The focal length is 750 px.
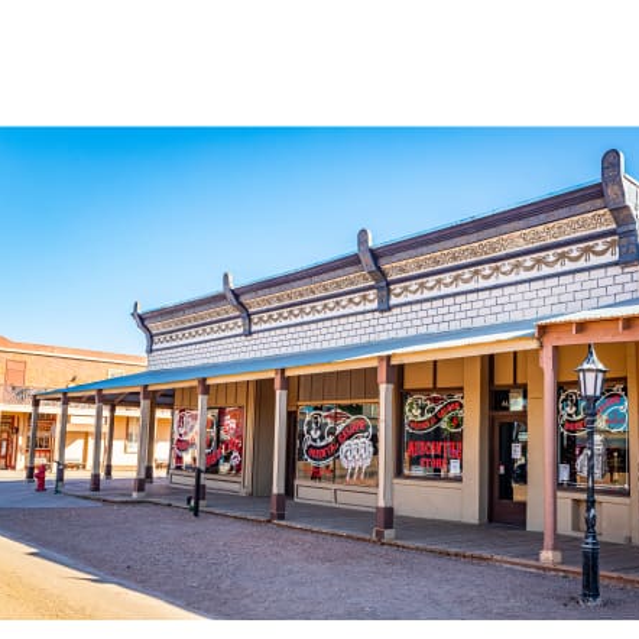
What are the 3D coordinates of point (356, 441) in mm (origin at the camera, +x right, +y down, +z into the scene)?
(771, 2565, 15651)

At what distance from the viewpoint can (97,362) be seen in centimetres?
4028

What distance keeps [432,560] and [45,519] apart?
7.97 m

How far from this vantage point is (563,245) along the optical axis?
468 inches

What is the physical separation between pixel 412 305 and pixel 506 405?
275cm

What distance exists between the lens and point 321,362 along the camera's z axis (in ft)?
41.0

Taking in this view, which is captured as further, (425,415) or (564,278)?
(425,415)

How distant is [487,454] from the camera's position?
13191 mm

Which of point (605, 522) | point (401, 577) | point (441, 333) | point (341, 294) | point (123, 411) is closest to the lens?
point (401, 577)

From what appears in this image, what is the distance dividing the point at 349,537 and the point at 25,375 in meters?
30.0

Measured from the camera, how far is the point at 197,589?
25.6ft

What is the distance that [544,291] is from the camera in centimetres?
1215

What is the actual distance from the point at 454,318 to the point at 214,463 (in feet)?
32.0

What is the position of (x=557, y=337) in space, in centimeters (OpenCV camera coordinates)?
(291, 22, 908)

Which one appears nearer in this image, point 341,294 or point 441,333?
point 441,333

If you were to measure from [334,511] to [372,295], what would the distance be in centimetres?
449

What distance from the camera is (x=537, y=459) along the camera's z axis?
477 inches

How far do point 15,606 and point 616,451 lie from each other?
8284 millimetres

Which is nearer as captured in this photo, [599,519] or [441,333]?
[599,519]

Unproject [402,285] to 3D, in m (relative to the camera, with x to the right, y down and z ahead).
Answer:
(1.64, -0.67, 14.83)

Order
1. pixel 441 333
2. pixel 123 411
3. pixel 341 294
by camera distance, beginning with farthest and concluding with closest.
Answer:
pixel 123 411
pixel 341 294
pixel 441 333

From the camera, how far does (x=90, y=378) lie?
131 feet

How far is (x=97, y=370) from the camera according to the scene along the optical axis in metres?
40.2
